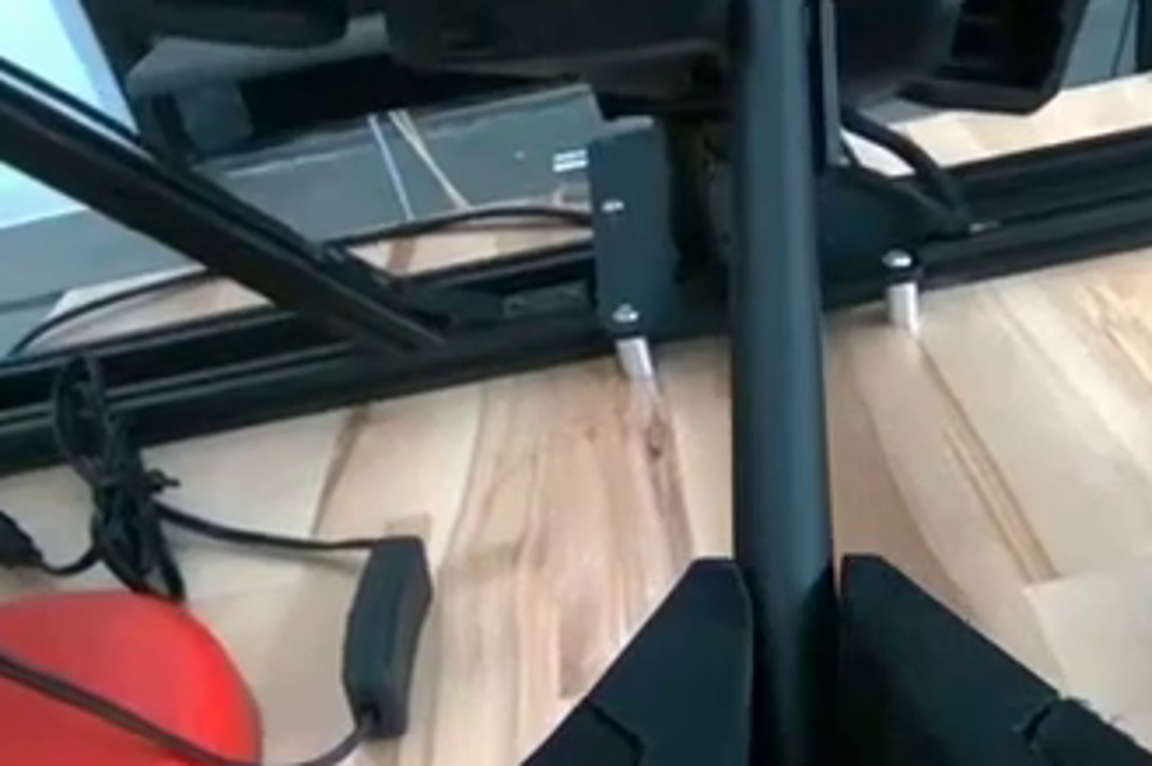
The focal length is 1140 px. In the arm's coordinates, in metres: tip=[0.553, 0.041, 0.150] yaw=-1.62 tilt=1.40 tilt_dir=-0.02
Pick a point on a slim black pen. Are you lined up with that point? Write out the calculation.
Slim black pen: pixel (772, 309)
Spot straight below the gripper: (793, 606)
Error right in the image ~ 0.002 m
Error up in the image ~ 0.017 m
Image right, in the arm's axes = (cos(yaw), sin(yaw)) = (cos(-1.62), sin(-1.62)) = (-0.049, -0.999)
Image up, in the arm's axes = (-sin(yaw), cos(yaw)) = (0.999, -0.049)
Move = error right * image right + error up * image up = 0.002 * (-0.049, -0.999) + 0.017 * (0.999, -0.049) = (0.017, -0.003) m
New position = tip + move = (0.553, 0.041) + (0.017, -0.003) = (0.570, 0.038) m
Length of the move = sqrt(0.017**2 + (-0.003)**2) = 0.017 m
Lined up (within 0.02 m)? 0.017 < 0.02, so yes
